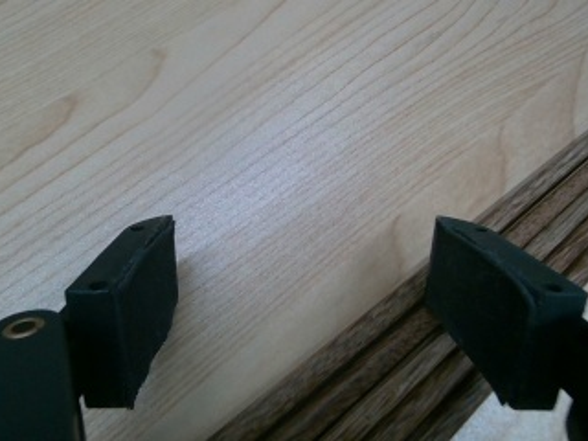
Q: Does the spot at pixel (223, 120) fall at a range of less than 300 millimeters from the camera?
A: yes
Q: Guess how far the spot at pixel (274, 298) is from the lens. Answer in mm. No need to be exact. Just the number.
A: 106
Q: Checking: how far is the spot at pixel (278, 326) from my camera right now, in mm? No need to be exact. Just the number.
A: 104
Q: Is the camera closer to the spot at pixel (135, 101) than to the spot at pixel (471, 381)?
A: no
